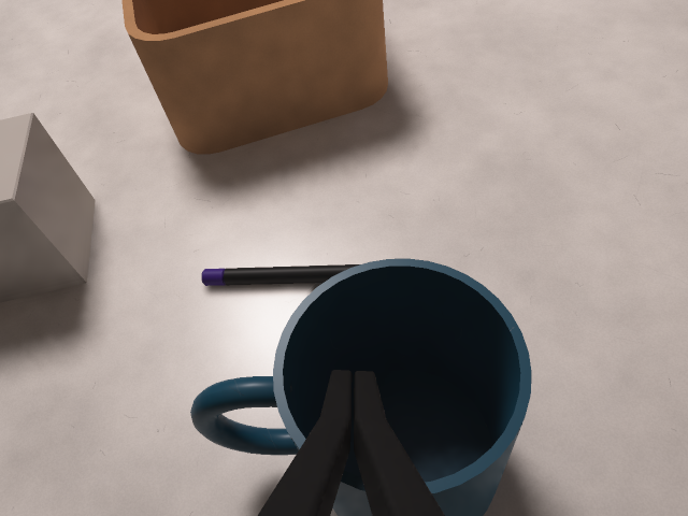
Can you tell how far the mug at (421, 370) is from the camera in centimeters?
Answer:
24.8cm
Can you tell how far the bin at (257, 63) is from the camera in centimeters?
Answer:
31.6cm
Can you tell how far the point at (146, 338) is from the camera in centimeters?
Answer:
28.1cm
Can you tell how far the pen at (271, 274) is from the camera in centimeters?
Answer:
28.4cm
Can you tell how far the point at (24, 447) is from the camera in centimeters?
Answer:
25.4cm
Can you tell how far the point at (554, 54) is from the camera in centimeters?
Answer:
37.2cm
